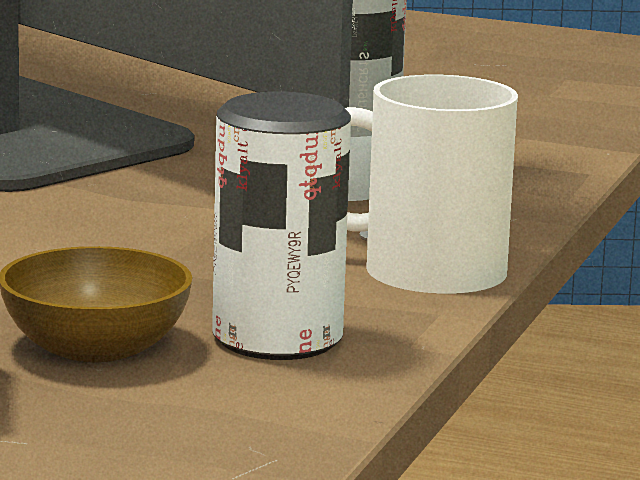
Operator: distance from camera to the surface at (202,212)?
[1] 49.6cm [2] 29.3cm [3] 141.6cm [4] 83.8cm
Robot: [3]
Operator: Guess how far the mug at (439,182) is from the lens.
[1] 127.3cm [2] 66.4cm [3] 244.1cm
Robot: [1]
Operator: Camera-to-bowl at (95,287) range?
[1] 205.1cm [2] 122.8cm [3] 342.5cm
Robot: [2]
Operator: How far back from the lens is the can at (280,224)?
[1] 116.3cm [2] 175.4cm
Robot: [1]
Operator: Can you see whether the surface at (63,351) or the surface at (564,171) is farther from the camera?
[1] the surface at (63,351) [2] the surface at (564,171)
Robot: [2]
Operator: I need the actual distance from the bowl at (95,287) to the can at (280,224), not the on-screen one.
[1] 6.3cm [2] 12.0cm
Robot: [2]
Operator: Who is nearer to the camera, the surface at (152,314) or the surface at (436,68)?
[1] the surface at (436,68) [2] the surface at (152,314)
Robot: [2]
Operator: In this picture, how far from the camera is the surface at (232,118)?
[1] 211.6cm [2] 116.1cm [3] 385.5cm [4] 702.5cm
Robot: [2]
